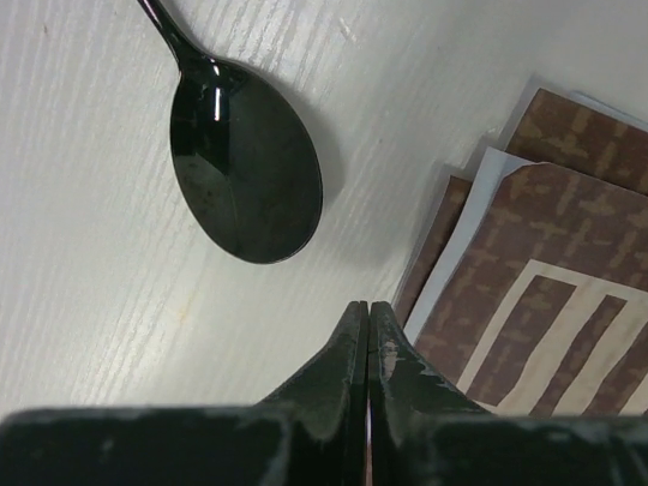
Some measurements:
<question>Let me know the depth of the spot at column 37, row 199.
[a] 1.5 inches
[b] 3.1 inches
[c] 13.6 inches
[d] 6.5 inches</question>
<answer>d</answer>
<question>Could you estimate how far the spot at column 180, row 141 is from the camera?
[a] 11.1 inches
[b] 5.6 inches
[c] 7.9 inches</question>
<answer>b</answer>
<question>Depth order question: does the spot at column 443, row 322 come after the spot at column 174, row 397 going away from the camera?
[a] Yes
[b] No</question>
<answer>b</answer>
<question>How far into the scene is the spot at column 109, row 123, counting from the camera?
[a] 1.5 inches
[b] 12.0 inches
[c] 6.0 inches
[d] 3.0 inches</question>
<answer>c</answer>
